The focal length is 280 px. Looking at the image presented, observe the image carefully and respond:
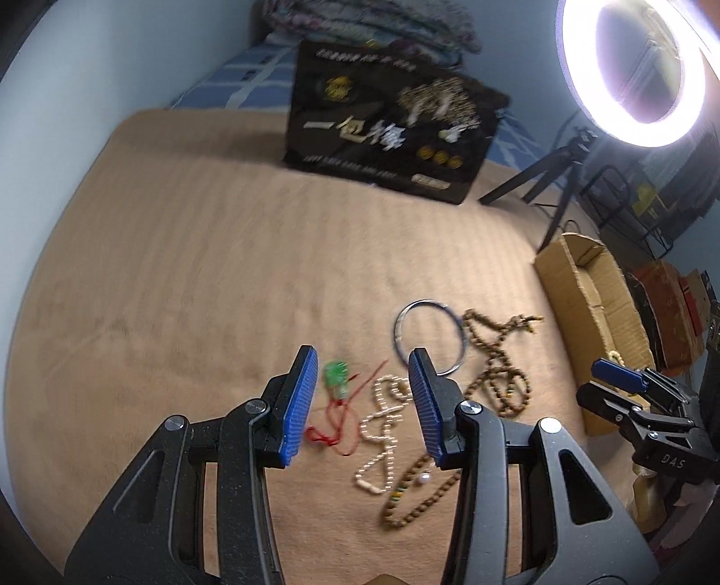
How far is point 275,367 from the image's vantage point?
0.624ft

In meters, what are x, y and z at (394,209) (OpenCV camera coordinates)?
(0.039, -0.085, 0.307)

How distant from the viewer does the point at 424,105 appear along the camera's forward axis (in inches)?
9.81

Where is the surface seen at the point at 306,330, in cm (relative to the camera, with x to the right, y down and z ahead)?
(-4.2, 3.6, 21.1)

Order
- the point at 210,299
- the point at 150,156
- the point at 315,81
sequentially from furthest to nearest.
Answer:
the point at 150,156, the point at 315,81, the point at 210,299

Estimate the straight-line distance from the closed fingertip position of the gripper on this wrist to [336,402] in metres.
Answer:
0.080

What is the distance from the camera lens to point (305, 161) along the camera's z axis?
0.973 ft

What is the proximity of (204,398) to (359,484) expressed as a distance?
0.127 m

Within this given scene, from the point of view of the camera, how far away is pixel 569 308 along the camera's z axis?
0.262m

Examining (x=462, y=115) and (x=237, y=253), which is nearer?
(x=237, y=253)

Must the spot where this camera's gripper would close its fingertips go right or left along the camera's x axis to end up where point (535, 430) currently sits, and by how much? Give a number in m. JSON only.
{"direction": "right", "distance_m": 0.053}

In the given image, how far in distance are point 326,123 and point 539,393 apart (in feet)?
1.203

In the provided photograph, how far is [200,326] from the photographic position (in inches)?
7.40

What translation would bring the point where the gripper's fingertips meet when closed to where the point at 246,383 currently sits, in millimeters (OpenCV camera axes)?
(-82, 37, 48)

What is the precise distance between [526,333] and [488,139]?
0.753 feet

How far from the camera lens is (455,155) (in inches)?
11.44

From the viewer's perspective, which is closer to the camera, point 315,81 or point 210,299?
point 210,299

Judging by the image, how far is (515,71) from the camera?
3.429 feet

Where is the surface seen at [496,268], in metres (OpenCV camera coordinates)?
(0.162, -0.018, 0.303)

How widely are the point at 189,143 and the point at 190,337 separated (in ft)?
0.858

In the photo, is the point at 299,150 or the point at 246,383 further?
the point at 299,150

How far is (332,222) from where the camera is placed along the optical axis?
10.73 inches

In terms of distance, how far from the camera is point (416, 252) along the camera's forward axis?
28.1 cm

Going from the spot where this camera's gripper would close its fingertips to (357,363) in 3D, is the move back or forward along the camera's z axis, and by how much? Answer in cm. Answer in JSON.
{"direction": "forward", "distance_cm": 7.7}

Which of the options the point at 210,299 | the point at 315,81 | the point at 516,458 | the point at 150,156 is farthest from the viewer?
the point at 150,156

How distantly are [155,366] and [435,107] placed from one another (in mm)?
358

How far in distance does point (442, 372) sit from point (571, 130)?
209.8 cm
